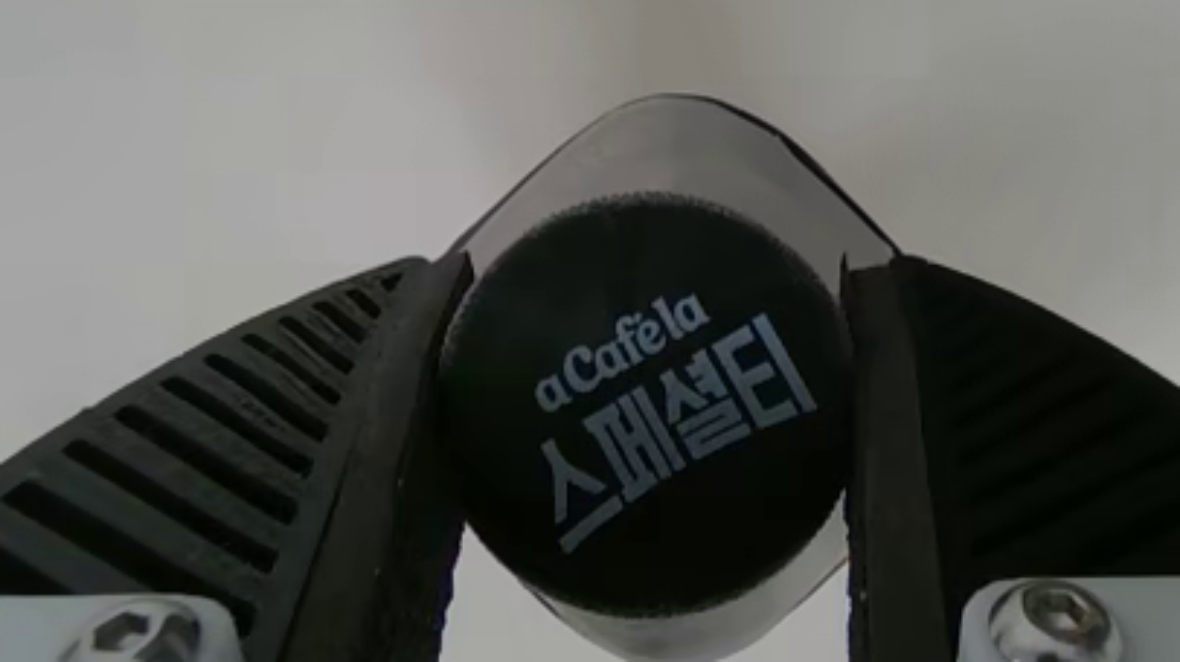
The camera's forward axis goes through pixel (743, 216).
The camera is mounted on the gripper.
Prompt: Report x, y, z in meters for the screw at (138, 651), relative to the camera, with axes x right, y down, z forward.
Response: (-0.033, 0.024, 0.061)

